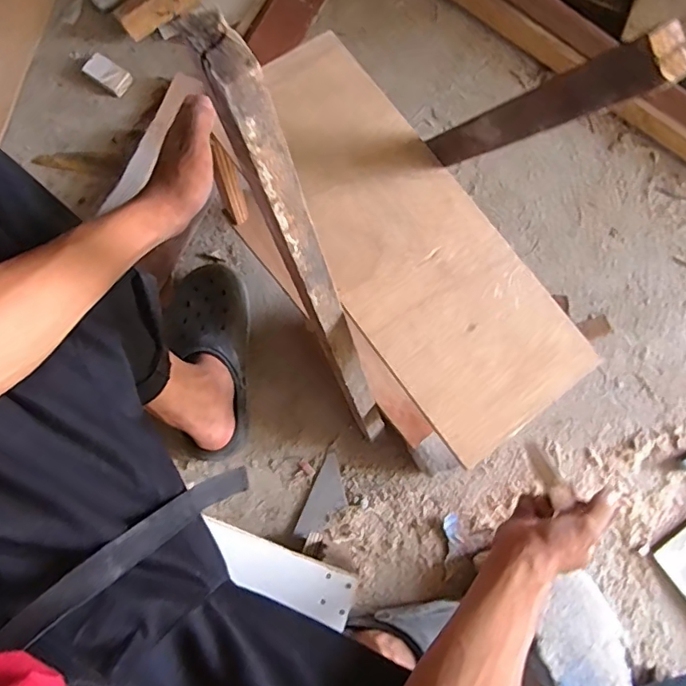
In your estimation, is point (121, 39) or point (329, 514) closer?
point (329, 514)

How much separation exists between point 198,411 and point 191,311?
0.16 meters

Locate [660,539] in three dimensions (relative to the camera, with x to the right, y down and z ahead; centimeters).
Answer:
(44.6, 27.5, 74.6)

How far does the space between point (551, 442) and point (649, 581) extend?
227 mm

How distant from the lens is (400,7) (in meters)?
0.92

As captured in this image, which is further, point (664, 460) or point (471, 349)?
point (664, 460)

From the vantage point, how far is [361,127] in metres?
0.48

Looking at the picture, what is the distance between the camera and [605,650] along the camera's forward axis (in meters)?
0.66

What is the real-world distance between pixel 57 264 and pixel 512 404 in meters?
0.37

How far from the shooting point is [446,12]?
927mm

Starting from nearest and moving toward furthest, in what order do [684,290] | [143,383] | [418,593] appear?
[143,383] < [418,593] < [684,290]

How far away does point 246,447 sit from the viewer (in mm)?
762

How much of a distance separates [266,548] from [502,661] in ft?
0.81

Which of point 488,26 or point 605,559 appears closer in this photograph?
point 605,559

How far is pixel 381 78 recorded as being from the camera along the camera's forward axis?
871mm

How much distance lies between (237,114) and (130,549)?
31.4 centimetres

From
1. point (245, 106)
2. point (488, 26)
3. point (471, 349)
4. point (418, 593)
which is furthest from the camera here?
point (488, 26)

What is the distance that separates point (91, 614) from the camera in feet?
1.22

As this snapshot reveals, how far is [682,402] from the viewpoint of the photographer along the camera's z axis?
78.4cm

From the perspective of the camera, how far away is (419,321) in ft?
1.47

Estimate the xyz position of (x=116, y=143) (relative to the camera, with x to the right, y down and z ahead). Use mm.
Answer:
(-367, -323, 843)

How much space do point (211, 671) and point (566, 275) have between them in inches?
28.10

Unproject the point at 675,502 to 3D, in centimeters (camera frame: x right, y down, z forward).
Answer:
(47.4, 22.7, 75.9)
